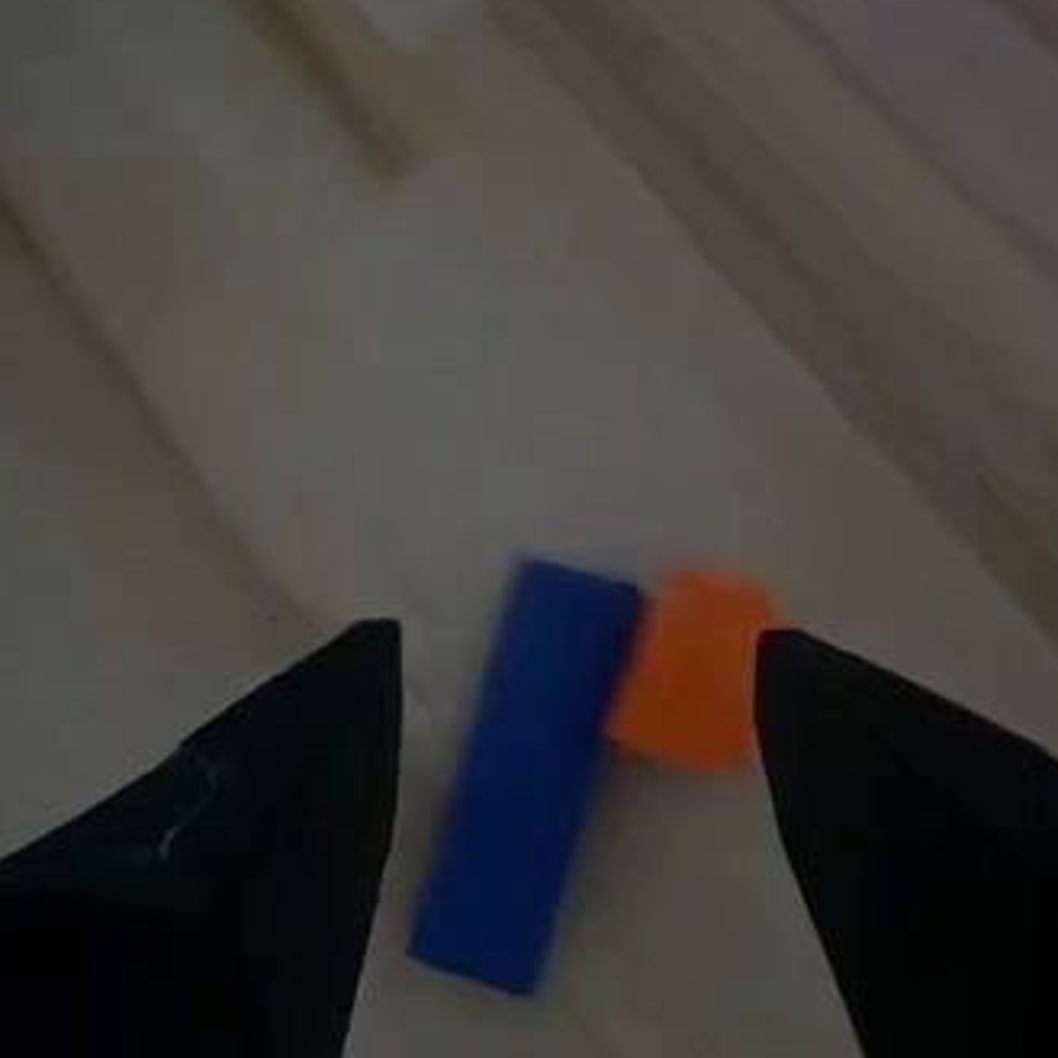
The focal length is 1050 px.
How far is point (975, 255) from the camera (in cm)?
21.2
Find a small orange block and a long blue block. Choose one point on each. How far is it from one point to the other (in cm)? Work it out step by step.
Small orange block: pixel (693, 673), depth ≈ 17.1 cm
Long blue block: pixel (522, 770), depth ≈ 18.7 cm
Difference in the image plane ≈ 3.4 cm
Depth difference = 18.7 - 17.1 = 1.6 cm
Distance = √(difference in the image plane² + depth difference²) = √(3.4² + 1.6²) = 3.8 cm
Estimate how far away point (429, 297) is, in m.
0.23
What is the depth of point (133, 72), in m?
0.25
